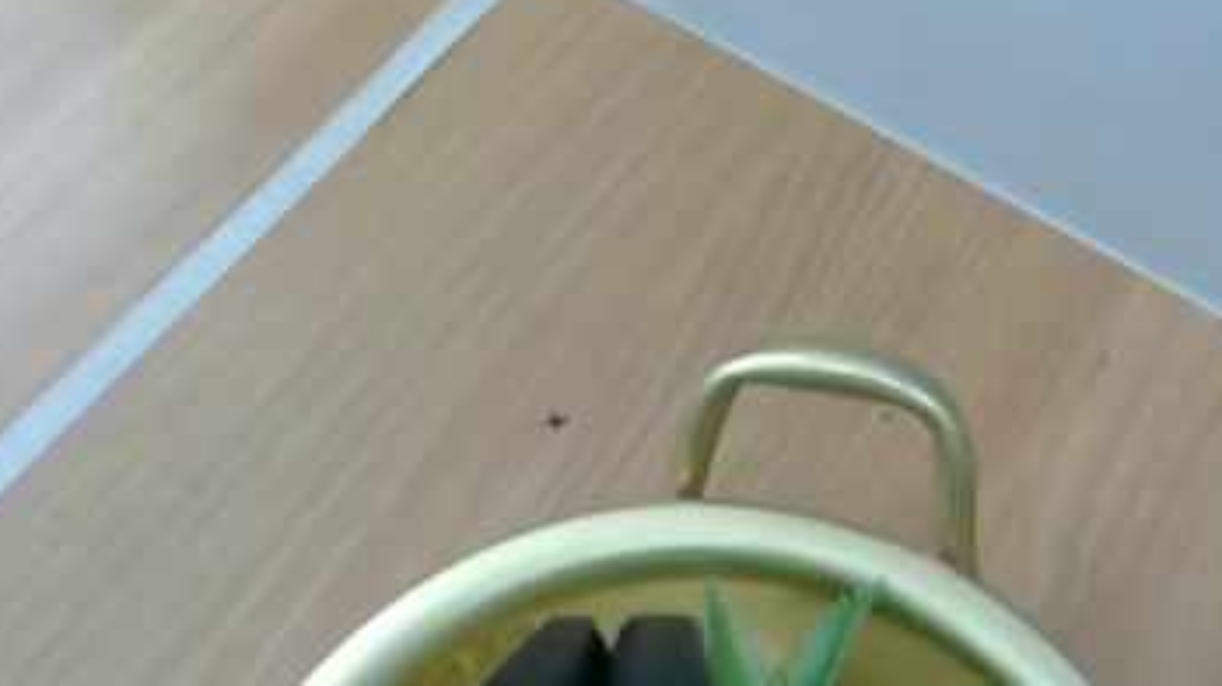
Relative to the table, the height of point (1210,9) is 95 millimeters.
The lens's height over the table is 299 millimeters.
